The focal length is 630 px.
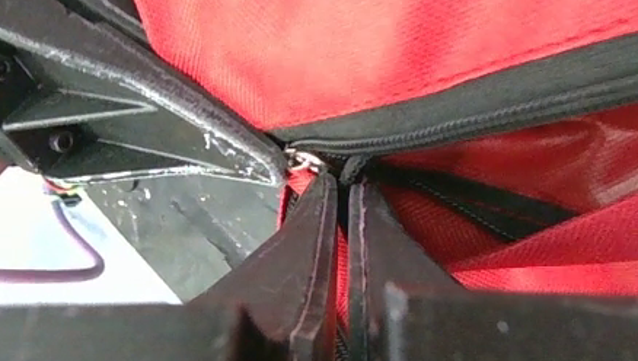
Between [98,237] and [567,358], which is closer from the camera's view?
[567,358]

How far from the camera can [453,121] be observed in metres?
0.122

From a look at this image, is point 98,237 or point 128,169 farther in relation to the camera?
point 98,237

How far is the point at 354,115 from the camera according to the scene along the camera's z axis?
13.4 cm

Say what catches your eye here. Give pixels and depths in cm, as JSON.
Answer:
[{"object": "zipper", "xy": [635, 69], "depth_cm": 9.9}]

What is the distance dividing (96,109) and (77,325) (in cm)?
14.0

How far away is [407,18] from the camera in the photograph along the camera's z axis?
0.116m

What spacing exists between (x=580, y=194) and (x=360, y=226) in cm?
6.4

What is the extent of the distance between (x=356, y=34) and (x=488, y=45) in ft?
0.089

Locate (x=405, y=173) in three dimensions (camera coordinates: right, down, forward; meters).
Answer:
(0.022, -0.002, 0.156)

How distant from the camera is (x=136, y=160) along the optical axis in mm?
181

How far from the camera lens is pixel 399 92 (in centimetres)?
12.5

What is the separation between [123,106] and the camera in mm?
162

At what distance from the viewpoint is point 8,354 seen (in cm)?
3.5

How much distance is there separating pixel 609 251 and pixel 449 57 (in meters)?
0.052

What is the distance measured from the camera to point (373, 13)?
120 millimetres

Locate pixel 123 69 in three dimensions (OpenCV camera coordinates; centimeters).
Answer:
(-4.7, -2.7, 14.9)

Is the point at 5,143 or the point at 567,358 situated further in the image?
the point at 5,143
